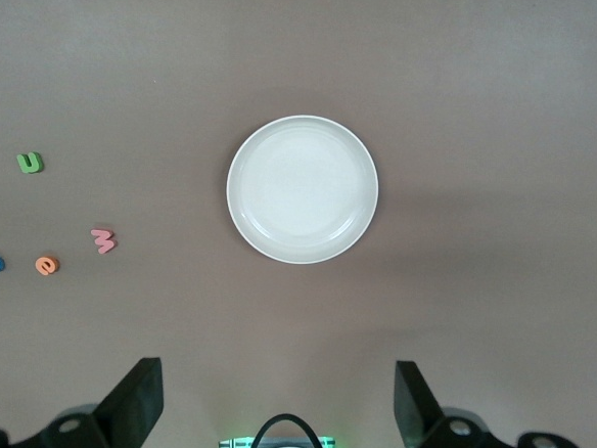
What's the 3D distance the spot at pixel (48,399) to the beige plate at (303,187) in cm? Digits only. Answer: 52.4
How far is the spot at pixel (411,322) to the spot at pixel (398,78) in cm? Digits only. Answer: 36.1
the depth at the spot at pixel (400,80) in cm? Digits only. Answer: 50.4
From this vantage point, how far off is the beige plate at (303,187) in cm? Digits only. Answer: 53.7
